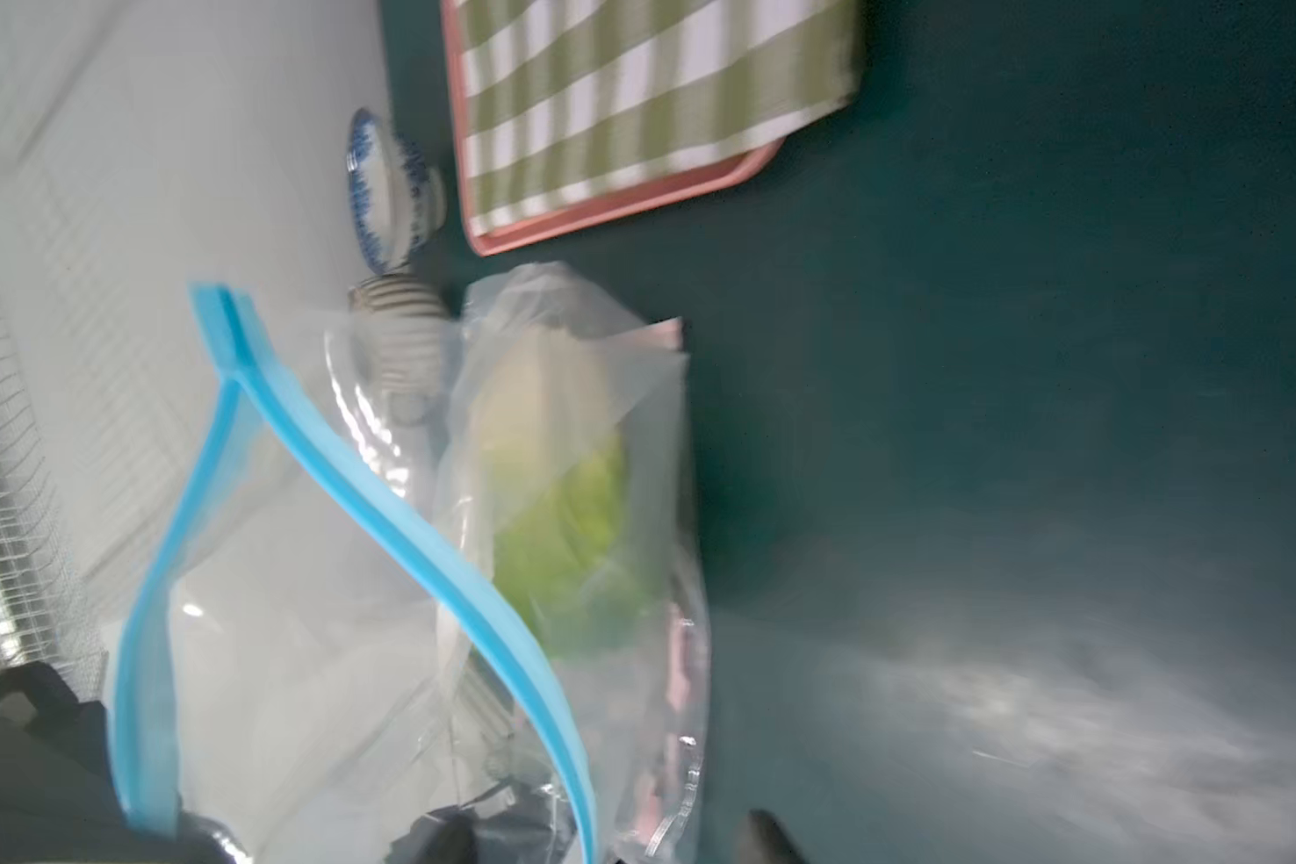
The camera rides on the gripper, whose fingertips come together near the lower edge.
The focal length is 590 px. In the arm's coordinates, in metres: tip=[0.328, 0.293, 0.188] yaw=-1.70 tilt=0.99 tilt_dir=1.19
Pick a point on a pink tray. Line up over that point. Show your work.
Pink tray: at (733, 169)
Spot straight below the gripper: (1051, 602)
Error right in the image ≈ -0.136 m
Error up in the image ≈ 0.143 m
Image right, in the arm's axes = (cos(yaw), sin(yaw)) = (cos(-1.70), sin(-1.70)) = (-0.129, -0.992)
Image up, in the arm's axes = (-sin(yaw), cos(yaw)) = (0.992, -0.129)
Move = error right * image right + error up * image up = -0.136 * (-0.129, -0.992) + 0.143 * (0.992, -0.129) = (0.159, 0.116) m
Target = tip + move = (0.328, 0.293) + (0.159, 0.116) = (0.487, 0.409) m
Distance to move = sqrt(0.159^2 + 0.116^2) = 0.197 m
Lined up to begin with (within 0.02 m)? 0.197 >= 0.02, so no
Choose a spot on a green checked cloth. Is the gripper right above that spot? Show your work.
Green checked cloth: at (616, 93)
Spot straight below the gripper: (1051, 602)
Error right in the image ≈ -0.207 m
Error up in the image ≈ 0.189 m
Image right, in the arm's axes = (cos(yaw), sin(yaw)) = (cos(-1.70), sin(-1.70)) = (-0.129, -0.992)
Image up, in the arm's axes = (-sin(yaw), cos(yaw)) = (0.992, -0.129)
Move = error right * image right + error up * image up = -0.207 * (-0.129, -0.992) + 0.189 * (0.992, -0.129) = (0.214, 0.181) m
Target = tip + move = (0.328, 0.293) + (0.214, 0.181) = (0.542, 0.474) m
Distance to move = sqrt(0.214^2 + 0.181^2) = 0.280 m
Lined up (within 0.02 m)? 0.280 >= 0.02, so no
